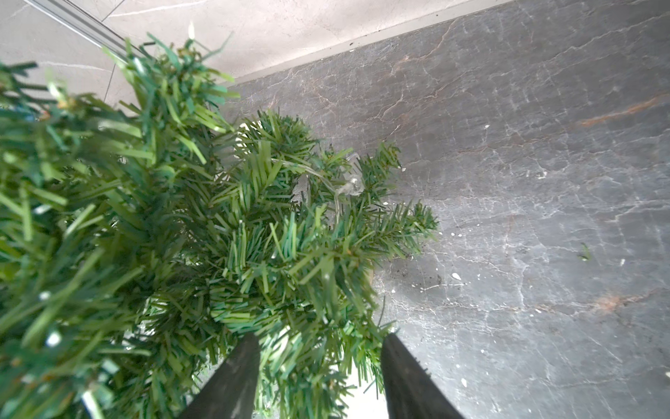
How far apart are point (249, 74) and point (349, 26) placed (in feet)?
0.903

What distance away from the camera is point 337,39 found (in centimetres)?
44.5

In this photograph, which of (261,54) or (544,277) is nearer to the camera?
(544,277)

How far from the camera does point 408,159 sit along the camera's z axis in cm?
33.4

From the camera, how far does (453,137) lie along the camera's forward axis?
308 mm

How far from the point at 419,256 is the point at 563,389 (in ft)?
0.543

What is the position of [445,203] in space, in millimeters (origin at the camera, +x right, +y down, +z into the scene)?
(157, -7, 299)

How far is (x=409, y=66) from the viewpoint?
1.177 ft

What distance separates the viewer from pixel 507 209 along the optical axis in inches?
10.45

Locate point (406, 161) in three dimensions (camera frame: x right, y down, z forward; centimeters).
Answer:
(11.9, -6.4, 33.5)

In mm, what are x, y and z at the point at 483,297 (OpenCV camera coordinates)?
(181, 92, 262)

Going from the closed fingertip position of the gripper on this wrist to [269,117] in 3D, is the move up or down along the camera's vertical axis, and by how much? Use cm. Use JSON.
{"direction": "up", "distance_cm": 11.1}

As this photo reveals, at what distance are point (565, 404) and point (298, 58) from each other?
0.605 meters

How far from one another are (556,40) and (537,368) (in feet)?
1.105

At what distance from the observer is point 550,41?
0.274 m

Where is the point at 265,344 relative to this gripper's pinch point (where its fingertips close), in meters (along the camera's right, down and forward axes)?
(-0.030, 0.012, 0.023)

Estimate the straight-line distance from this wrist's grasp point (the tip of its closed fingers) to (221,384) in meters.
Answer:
0.041

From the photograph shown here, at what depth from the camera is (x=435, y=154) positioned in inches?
12.46

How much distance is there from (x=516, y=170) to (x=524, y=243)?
0.255ft

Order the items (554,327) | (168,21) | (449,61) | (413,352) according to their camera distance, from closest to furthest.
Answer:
(554,327)
(413,352)
(449,61)
(168,21)

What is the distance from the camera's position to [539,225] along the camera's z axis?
25.0 centimetres

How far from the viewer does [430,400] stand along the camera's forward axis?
61 mm

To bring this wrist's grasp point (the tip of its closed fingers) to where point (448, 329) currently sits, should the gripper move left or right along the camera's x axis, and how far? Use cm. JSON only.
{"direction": "right", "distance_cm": 14.7}

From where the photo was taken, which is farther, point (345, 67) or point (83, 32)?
point (83, 32)

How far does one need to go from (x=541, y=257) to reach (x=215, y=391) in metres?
0.314

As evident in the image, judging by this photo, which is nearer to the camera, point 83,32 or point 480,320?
point 480,320

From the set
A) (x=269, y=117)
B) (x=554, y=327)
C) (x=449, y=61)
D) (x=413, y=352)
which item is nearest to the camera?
(x=269, y=117)
